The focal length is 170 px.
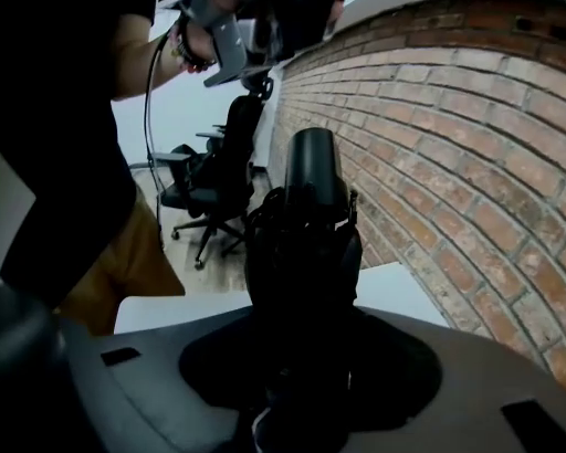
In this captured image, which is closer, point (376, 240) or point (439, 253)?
point (439, 253)

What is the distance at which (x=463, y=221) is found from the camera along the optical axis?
21.2cm

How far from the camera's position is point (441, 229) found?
0.26 metres

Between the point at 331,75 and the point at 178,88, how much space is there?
189.4 cm

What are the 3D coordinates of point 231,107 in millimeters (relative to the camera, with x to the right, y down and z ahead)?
(-241, -513, 635)

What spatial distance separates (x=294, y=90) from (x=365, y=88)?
1.01 m

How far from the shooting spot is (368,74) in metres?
0.41

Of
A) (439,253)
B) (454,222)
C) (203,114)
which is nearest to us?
(454,222)

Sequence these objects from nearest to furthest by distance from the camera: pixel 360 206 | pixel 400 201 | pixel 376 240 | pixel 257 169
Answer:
pixel 400 201, pixel 376 240, pixel 360 206, pixel 257 169

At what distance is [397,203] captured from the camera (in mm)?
372

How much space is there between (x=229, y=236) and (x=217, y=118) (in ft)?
4.98

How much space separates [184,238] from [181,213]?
317mm

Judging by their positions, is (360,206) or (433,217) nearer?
(433,217)

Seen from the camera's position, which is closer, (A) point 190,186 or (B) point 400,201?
(B) point 400,201

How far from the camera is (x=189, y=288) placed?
973 mm

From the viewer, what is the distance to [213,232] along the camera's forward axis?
1.18 metres

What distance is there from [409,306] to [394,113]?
502 millimetres

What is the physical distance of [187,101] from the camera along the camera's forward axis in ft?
5.24

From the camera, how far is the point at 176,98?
155.0 cm

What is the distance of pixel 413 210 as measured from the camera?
325mm

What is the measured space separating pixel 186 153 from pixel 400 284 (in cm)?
130.1

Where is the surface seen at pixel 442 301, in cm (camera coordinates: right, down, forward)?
(33.7, 16.9, 24.6)

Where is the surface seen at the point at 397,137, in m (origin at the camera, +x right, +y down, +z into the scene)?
(0.301, -0.243, 0.350)
